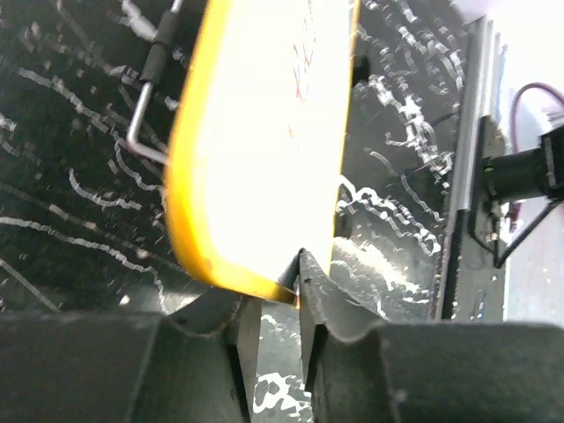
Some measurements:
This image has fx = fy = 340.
Input: What depth does the camera see the surface at (268, 90) at, in centimetres? Just the number.
Output: 8.7
Input: what depth is the surface at (75, 128) at
[centimetres] Just the number.
Output: 18.4
Input: Between the surface at (387, 254) and the surface at (214, 206), which is at greater depth?
Output: surface at (387, 254)
Input: is the surface at (102, 323) behind the surface at (345, 169) depth-wise
(Y/N)
Output: N
Input: please estimate depth for the surface at (385, 189)
[centimetres] Just the number.
Output: 34.3
Input: how far between the surface at (102, 323) and the surface at (75, 128)
[centimetres] Just the number.
Output: 18.7
